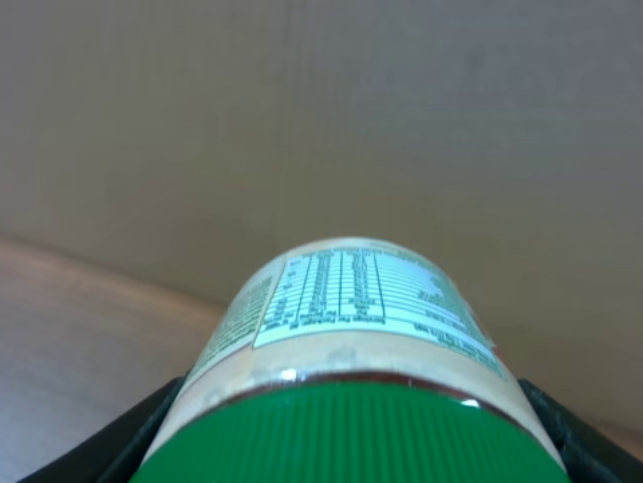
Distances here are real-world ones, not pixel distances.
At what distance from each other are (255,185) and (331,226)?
49mm

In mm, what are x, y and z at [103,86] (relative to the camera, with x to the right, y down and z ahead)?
(-116, -83, 239)

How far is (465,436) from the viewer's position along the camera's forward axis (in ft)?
0.182

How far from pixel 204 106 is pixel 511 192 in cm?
15.9

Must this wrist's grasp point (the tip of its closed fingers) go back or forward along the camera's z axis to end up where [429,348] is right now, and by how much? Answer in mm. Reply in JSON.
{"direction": "back", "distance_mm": 27}

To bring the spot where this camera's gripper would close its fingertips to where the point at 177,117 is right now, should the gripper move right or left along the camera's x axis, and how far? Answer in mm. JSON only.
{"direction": "left", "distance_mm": 83}

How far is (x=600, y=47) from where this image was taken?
0.506ft

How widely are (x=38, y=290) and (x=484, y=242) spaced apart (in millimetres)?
300

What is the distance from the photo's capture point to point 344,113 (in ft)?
0.670

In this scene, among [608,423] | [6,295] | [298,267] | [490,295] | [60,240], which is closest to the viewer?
[298,267]

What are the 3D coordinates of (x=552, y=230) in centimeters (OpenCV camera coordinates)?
(11.4, -0.6, 20.6)

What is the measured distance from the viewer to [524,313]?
244 millimetres

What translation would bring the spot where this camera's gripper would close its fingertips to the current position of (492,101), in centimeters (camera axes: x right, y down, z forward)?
(6.6, -9.4, 8.4)

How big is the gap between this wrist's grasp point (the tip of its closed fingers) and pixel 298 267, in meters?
0.031

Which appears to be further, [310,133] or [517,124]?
[310,133]

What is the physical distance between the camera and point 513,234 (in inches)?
8.43

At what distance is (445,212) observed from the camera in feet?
0.720

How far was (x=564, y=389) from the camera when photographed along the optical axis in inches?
10.75

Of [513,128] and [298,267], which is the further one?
[513,128]

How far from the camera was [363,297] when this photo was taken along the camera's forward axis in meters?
0.079

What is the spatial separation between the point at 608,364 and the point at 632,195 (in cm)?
12.0

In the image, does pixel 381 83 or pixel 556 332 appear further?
pixel 556 332

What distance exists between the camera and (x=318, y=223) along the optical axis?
25.0 cm

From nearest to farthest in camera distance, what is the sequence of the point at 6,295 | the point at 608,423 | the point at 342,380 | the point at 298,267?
1. the point at 342,380
2. the point at 298,267
3. the point at 608,423
4. the point at 6,295

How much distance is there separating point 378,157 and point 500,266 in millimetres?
89

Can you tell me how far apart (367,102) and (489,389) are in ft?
0.518

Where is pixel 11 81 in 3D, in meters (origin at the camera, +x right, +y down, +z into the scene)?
(-0.175, -0.091, 0.257)
